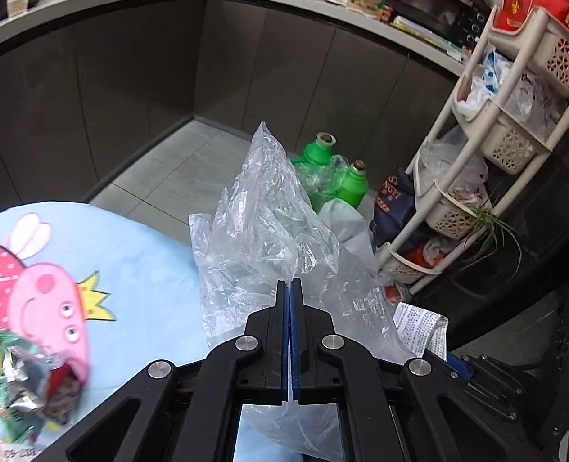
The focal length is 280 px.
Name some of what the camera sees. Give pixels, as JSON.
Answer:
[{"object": "clear plastic bag", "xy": [268, 235]}]

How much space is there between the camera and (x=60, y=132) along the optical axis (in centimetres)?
63.4

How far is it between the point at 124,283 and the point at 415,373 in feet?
0.936

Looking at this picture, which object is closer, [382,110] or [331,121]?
[382,110]

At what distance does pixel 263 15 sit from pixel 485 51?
0.872 meters

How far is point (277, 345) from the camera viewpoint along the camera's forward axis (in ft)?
0.272

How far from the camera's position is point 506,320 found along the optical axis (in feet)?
1.717

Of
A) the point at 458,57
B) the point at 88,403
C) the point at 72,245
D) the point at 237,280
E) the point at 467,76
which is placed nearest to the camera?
the point at 237,280

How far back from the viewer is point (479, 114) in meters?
0.506

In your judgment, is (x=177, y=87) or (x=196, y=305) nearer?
(x=196, y=305)

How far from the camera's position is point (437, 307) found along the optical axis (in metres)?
0.844

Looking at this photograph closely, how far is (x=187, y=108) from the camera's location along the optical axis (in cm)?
131.6

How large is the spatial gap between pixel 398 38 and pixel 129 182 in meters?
1.242

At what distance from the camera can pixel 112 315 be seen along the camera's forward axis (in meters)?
0.234

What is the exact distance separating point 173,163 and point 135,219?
14.19 inches

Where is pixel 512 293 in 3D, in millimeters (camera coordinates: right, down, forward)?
(550, 155, 490)

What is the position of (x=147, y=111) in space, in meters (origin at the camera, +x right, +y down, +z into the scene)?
(-0.607, -0.523, 1.032)

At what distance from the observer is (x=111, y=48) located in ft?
2.117
